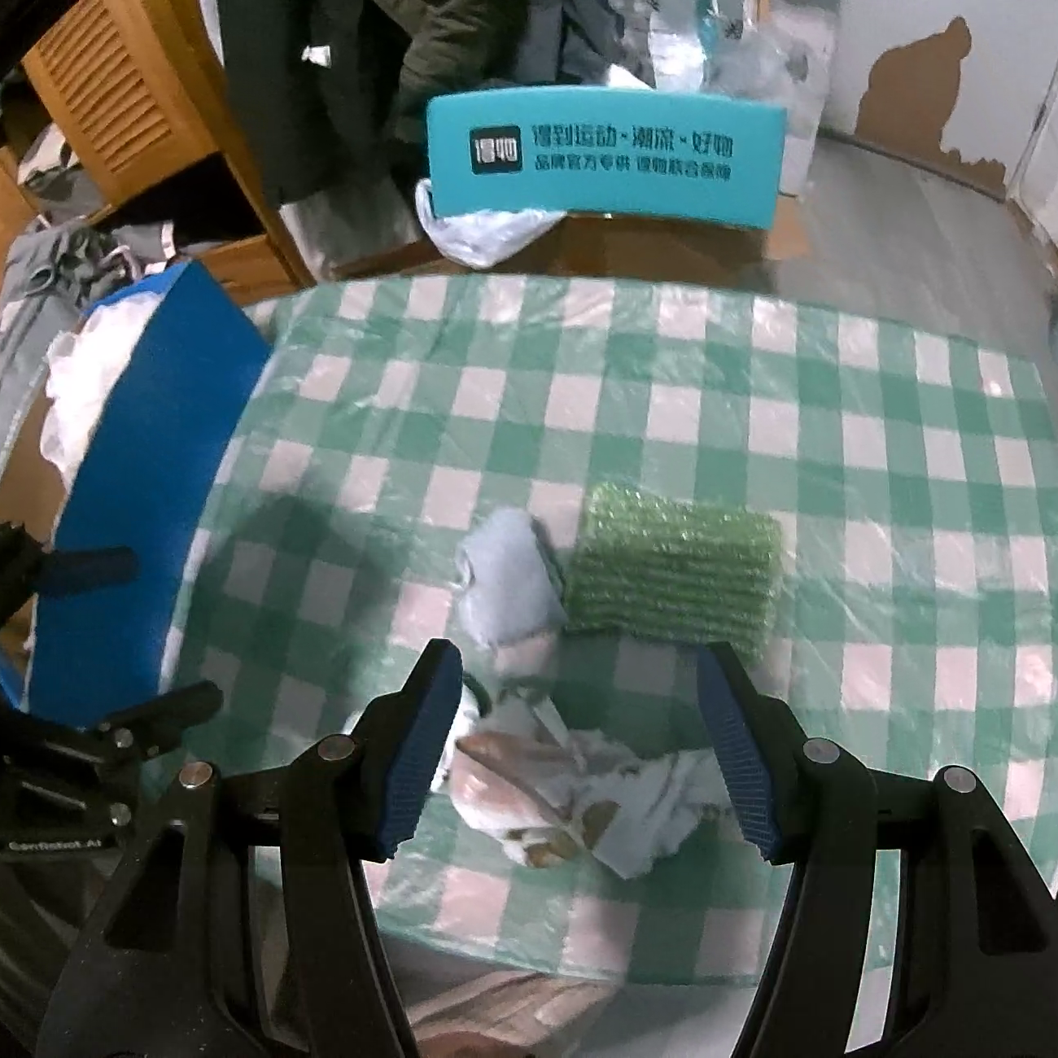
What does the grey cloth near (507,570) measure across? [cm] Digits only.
4.2
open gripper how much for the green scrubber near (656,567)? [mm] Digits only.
69
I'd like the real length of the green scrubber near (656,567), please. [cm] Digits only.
10.4
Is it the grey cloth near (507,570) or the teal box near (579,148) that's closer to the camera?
grey cloth
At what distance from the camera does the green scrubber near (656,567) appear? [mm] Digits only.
243
